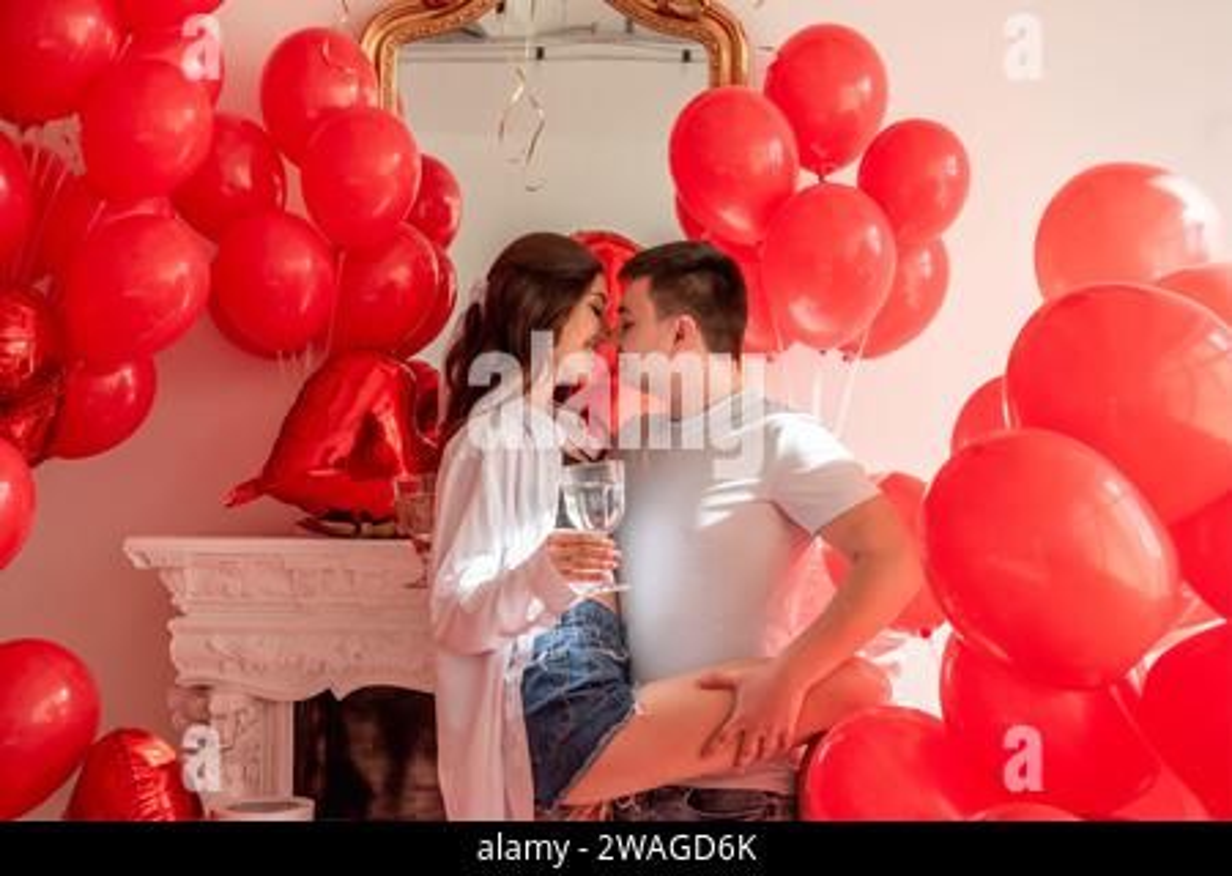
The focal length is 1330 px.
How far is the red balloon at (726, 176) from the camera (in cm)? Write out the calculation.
Edge pixels: (733, 85), (733, 243)
Physical span ~ 27.6 cm
Apparent span = 243 - 85 = 158 px
Depth = focal length * physical span / apparent span = 1330 * 27.6 / 158 = 232.3 cm
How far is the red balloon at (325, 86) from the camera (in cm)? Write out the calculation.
Edge pixels: (264, 122), (363, 50)
Physical span ~ 23.4 cm
Apparent span = sqrt((363 - 264)**2 + (122 - 50)**2) = 122 px
Depth = focal length * physical span / apparent span = 1330 * 23.4 / 122 = 255.1 cm
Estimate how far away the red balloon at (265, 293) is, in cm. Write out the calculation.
Edge pixels: (272, 209), (272, 359)
Physical span ~ 27.8 cm
Apparent span = 359 - 209 = 150 px
Depth = focal length * physical span / apparent span = 1330 * 27.8 / 150 = 246.5 cm
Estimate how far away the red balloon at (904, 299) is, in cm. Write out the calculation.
Edge pixels: (941, 238), (875, 359)
Physical span ~ 25.9 cm
Apparent span = sqrt((941 - 875)**2 + (359 - 238)**2) = 138 px
Depth = focal length * physical span / apparent span = 1330 * 25.9 / 138 = 249.6 cm
